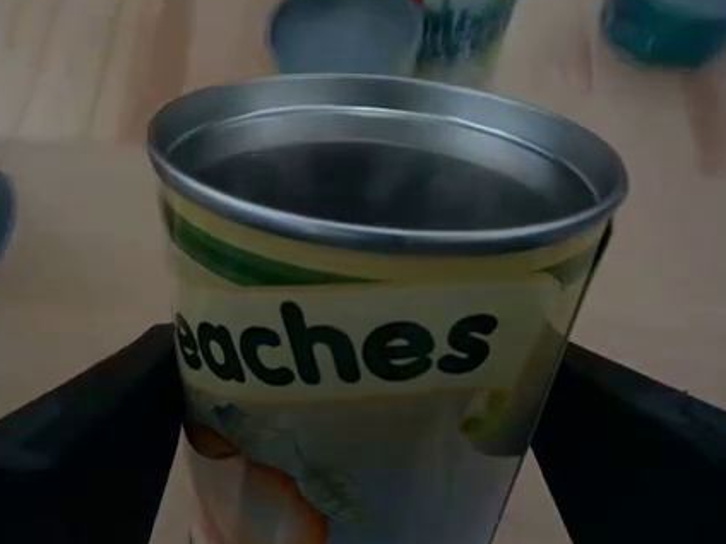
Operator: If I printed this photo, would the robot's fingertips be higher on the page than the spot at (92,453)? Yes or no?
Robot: yes
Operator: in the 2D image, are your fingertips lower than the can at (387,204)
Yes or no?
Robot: yes
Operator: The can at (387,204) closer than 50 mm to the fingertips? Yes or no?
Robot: yes
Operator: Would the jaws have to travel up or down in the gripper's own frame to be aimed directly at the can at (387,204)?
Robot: up
